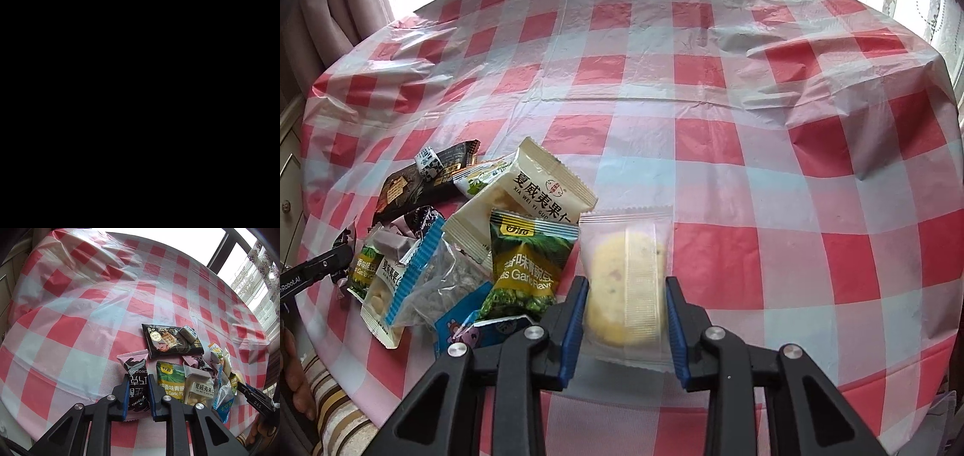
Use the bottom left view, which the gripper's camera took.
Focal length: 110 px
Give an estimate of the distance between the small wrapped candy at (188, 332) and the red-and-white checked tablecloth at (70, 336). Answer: Around 20.0 centimetres, point to point.
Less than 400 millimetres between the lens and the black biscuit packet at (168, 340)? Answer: yes
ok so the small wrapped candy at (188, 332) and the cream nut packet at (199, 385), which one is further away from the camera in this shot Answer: The small wrapped candy is more distant.
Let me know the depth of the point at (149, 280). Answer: About 30.0 centimetres.
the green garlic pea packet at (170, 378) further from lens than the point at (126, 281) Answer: no
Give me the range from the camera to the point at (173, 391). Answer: I'd say 12.7 centimetres.
